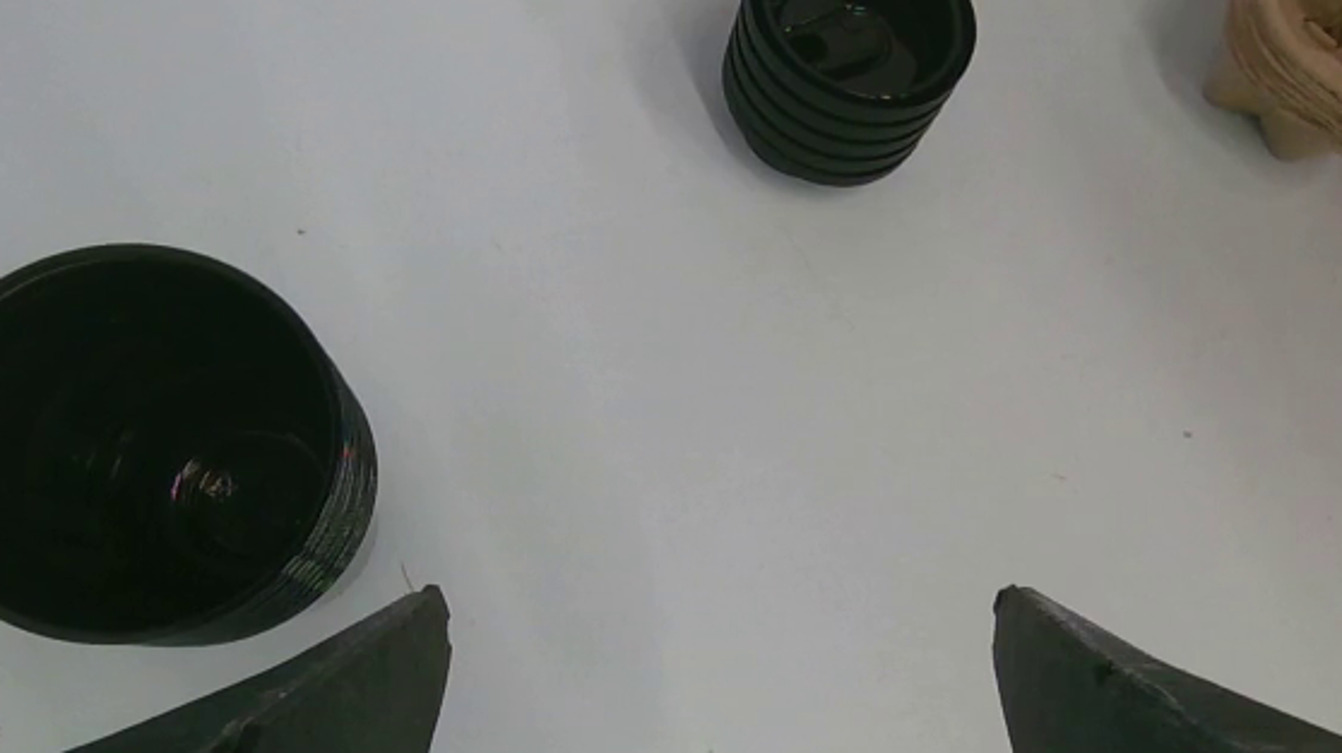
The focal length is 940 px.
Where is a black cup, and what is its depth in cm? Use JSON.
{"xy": [167, 484], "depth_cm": 30.1}
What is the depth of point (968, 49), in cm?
35.8
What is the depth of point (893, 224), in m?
0.409
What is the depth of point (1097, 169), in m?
0.438
